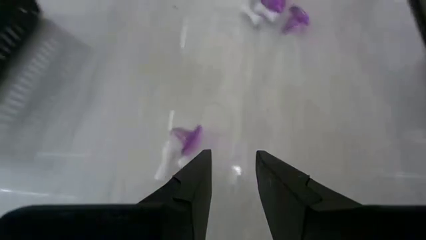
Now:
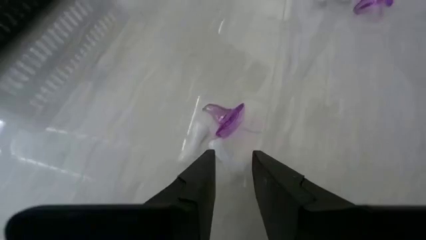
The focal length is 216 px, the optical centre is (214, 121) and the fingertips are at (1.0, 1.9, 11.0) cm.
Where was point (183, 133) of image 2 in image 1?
[157, 153]
